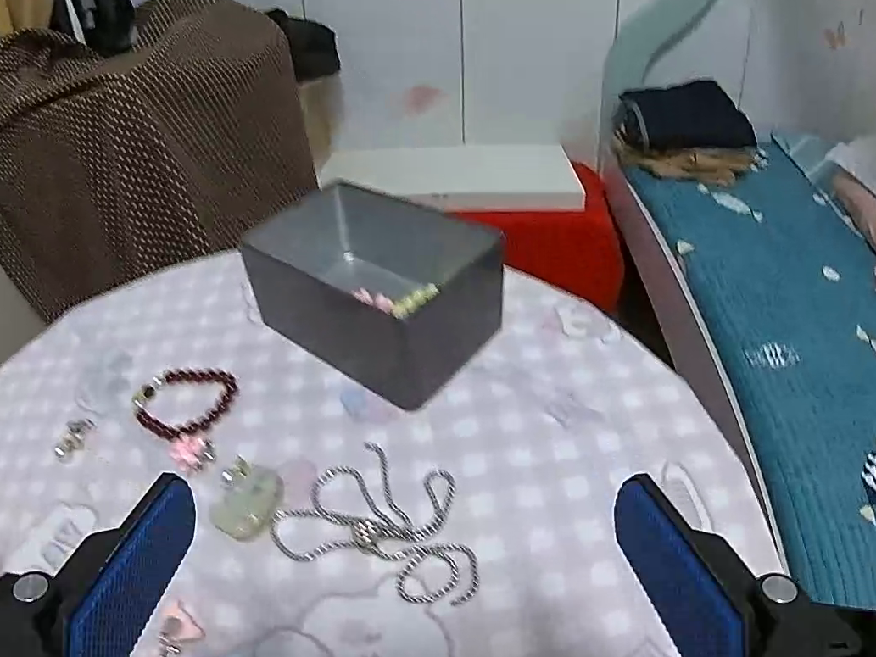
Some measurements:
Which one is farther, camera-wise: the brown dotted cloth at x=104, y=172 or the grey box at x=349, y=237? Tell me briefly.
Answer: The brown dotted cloth is further.
Is the grey box at x=349, y=237's width bigger than 20 cm? True or false?
Answer: False
how far between the grey box at x=349, y=237 and the brown dotted cloth at x=104, y=172
A rough figure will do. Tell me briefly.
Answer: The distance is about 48 cm.
